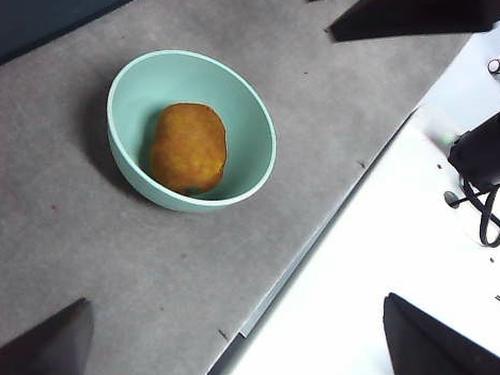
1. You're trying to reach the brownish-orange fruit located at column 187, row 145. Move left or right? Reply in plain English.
Pretty sure it's left.
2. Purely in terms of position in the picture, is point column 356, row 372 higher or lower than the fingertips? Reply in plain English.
In the picture, point column 356, row 372 appears lower than the fingertips.
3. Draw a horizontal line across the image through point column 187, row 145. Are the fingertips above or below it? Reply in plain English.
In the image, the fingertips are below point column 187, row 145.
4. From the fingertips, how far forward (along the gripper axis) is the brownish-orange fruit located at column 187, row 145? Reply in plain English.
Looks like 218 millimetres.
